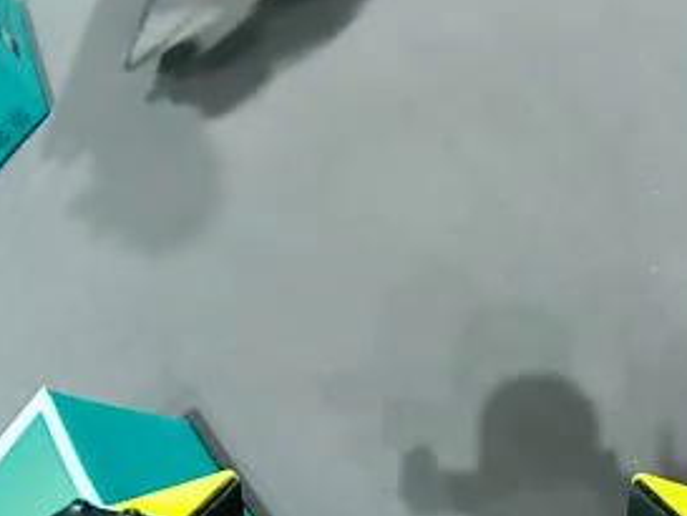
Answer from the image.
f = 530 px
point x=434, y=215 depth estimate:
35.9 cm
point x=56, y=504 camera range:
20.6 cm
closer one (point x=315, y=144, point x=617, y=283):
point x=617, y=283
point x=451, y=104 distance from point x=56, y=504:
36.6 cm
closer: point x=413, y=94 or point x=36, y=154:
point x=413, y=94
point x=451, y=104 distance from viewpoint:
38.9 cm
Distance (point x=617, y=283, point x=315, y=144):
24.3 cm
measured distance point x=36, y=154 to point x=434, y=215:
44.1 cm
